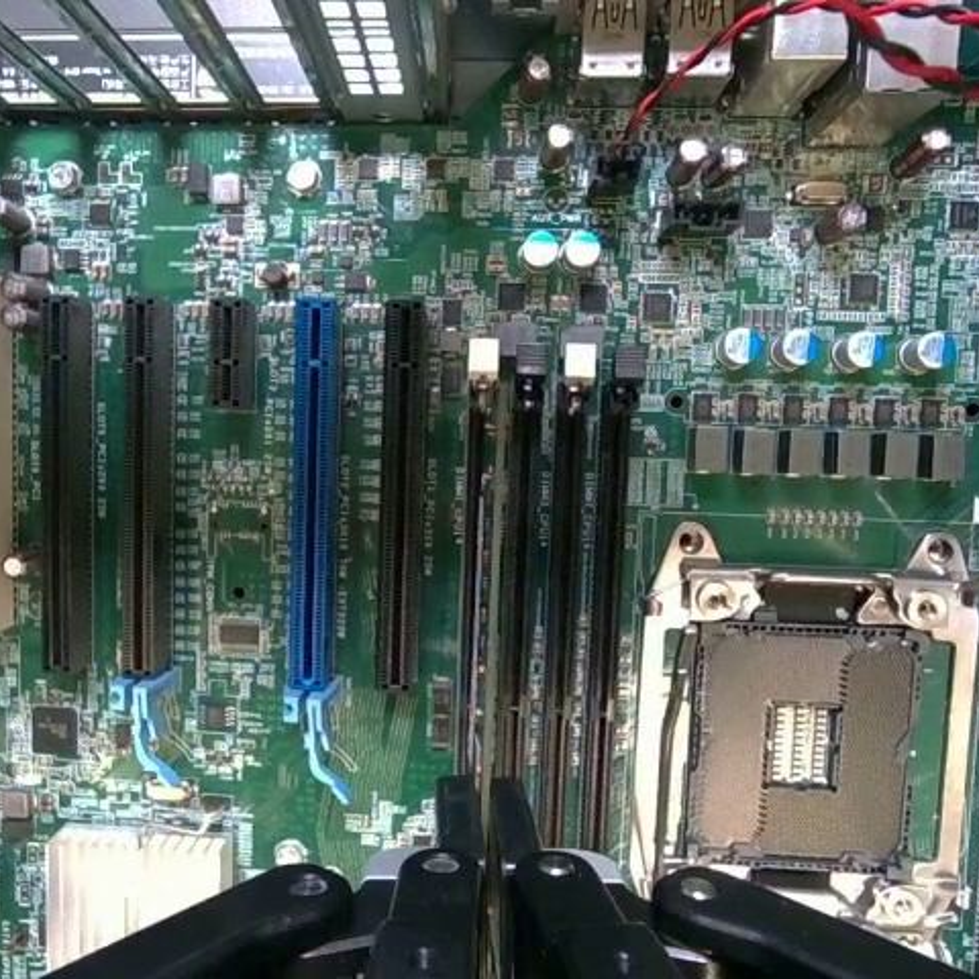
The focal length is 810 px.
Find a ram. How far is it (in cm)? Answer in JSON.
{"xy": [482, 610], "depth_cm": 19.1}
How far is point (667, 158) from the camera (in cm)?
18.3
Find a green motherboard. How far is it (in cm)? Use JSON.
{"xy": [253, 470], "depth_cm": 19.6}
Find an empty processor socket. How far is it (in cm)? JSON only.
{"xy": [806, 735], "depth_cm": 18.8}
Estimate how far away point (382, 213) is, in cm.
18.9
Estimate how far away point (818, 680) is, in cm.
18.7
